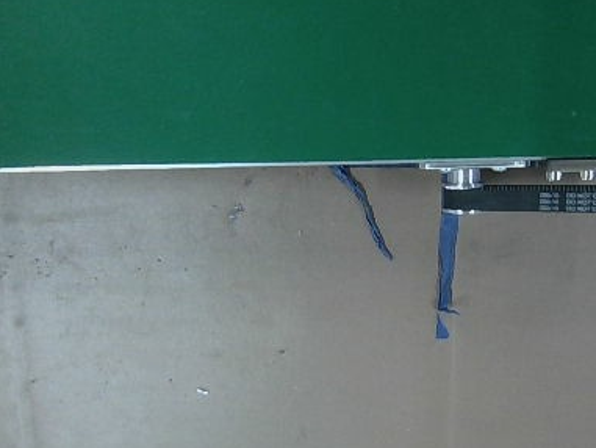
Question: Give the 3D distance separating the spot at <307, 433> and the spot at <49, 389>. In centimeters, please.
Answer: 15.4 cm

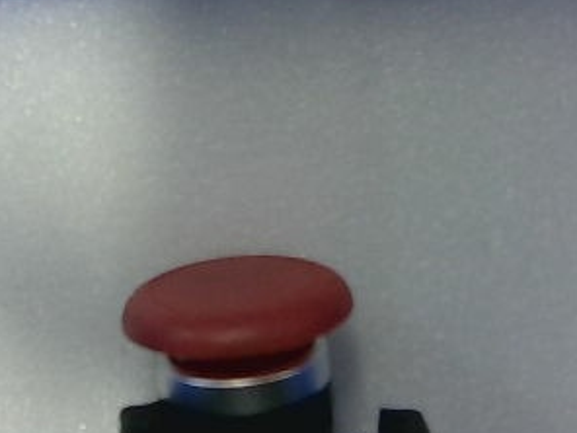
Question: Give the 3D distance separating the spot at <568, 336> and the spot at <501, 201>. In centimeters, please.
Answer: 2.9 cm

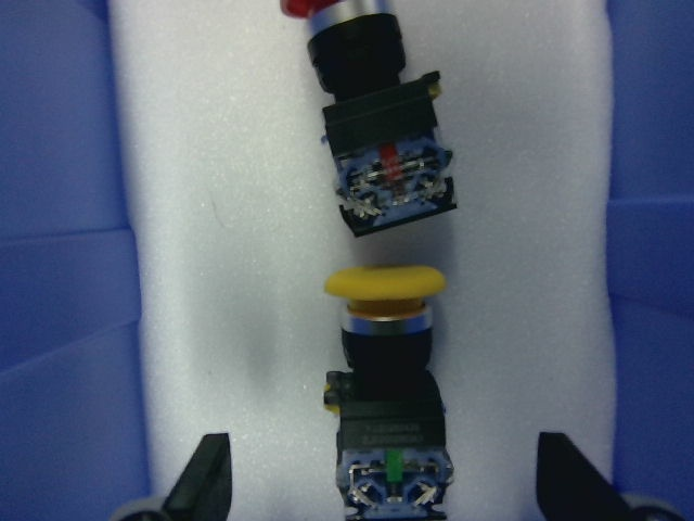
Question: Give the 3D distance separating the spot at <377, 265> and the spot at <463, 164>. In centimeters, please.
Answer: 4.6 cm

